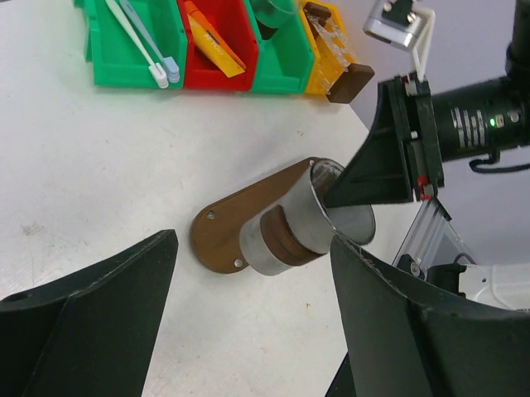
### Can you tell me the distance from the gripper's fingers to the green cup bin at pixel 120,65? In mm, please. Tell me briefly.
Approximately 379 mm.

